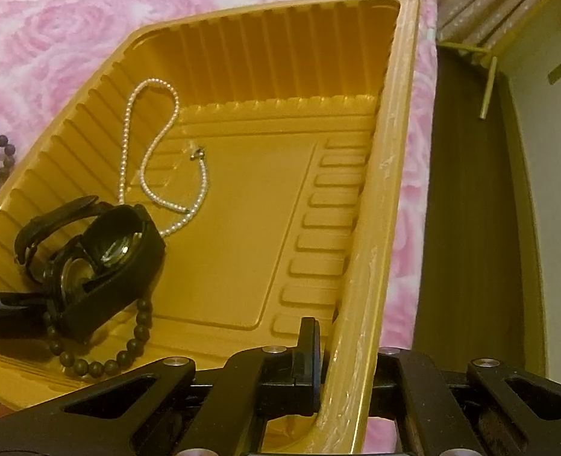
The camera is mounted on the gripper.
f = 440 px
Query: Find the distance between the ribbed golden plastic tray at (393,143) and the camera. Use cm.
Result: Around 16.0 cm.
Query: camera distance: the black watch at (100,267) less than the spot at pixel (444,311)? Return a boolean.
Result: True
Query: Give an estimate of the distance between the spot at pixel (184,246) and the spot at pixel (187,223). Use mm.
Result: Around 16 mm.
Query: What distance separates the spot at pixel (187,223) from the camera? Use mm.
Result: Around 255 mm.
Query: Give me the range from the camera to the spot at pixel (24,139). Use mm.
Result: Around 271 mm.
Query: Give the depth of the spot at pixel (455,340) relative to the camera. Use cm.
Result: Around 113.3 cm.
